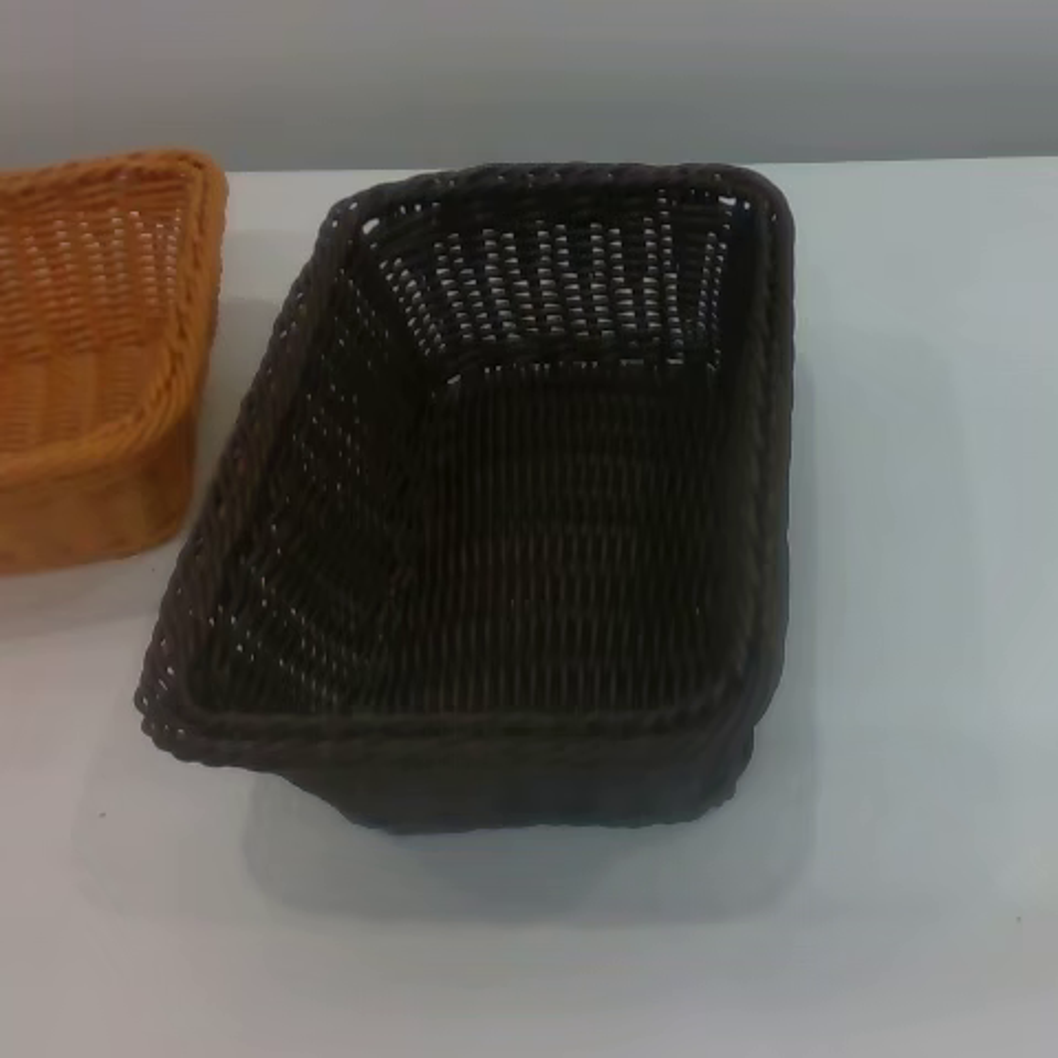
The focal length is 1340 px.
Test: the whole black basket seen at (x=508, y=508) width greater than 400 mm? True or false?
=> false
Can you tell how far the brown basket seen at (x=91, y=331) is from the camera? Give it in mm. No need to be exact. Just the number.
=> 613
